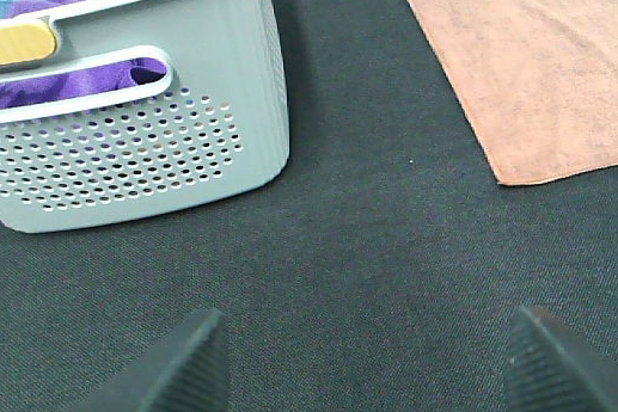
### Would moving the gripper 6 inches in its pointing direction leave it still before the grey basket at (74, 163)?
[A] Yes
[B] No
[A]

### Q: lateral offset of the grey basket from the end effector's fingertips.
[A] left 7.5 inches
[B] right 7.5 inches
[A]

